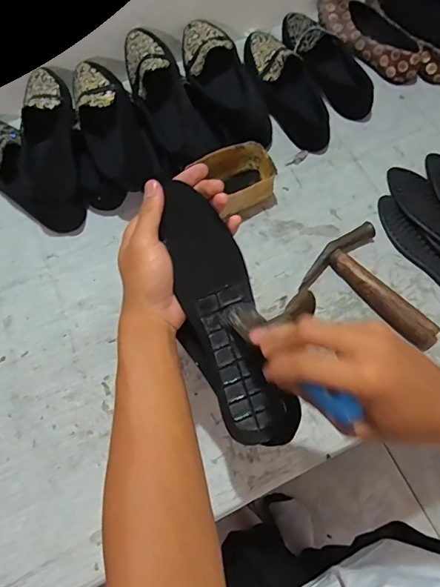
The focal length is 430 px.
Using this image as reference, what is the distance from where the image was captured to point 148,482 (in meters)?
0.28

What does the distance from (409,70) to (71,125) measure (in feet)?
1.82

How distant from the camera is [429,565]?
463mm

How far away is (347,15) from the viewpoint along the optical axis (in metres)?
0.77

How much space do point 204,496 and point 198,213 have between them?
0.747 ft

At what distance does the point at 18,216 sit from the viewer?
0.66 m

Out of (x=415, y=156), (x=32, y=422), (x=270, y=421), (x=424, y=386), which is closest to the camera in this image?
(x=424, y=386)

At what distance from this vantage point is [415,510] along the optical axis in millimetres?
1184

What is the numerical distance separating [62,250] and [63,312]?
0.326 feet

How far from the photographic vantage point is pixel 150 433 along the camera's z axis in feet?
0.99

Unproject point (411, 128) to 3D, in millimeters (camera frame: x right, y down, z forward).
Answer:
(312, -269, 708)

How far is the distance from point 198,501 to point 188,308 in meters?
0.16

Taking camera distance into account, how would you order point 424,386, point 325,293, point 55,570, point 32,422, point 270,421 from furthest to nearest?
point 325,293 → point 32,422 → point 55,570 → point 270,421 → point 424,386

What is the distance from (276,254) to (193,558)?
43.4 cm

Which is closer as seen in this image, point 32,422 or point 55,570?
point 55,570

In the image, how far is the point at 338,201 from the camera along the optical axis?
666 mm

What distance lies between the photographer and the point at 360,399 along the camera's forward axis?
0.27 m

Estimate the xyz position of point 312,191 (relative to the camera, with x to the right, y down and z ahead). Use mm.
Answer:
(143, -158, 671)

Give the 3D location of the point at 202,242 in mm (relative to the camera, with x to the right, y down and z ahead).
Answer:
(-16, -45, 389)

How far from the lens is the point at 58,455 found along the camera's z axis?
0.52 meters

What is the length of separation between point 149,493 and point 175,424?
5.1 cm

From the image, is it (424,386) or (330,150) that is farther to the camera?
(330,150)

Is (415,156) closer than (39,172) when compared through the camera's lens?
No
